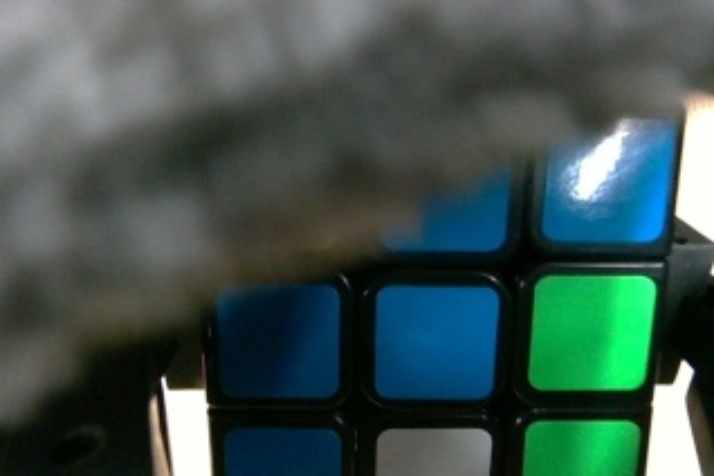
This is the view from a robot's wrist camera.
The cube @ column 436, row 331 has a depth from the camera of 6.8 cm.
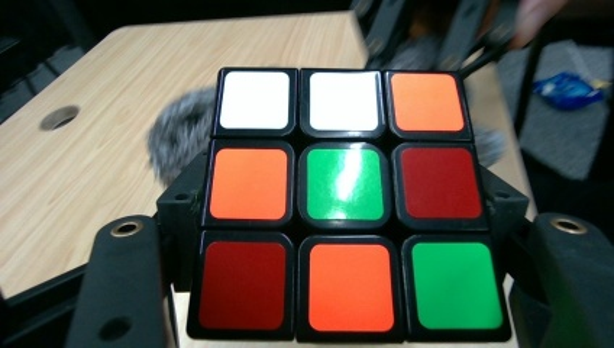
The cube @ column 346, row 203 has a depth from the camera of 7.2 cm.
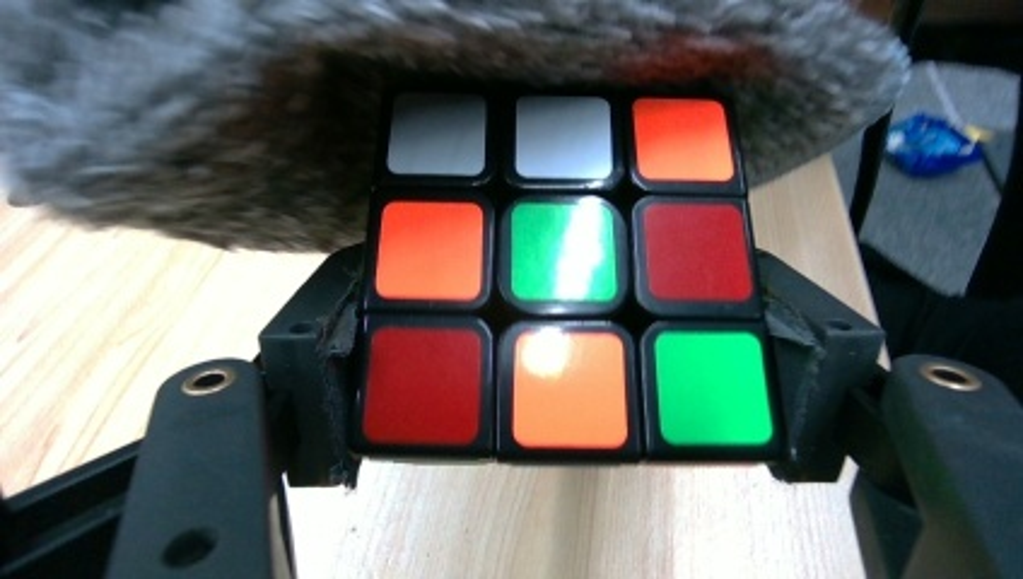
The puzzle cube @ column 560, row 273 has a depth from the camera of 8.3 cm.
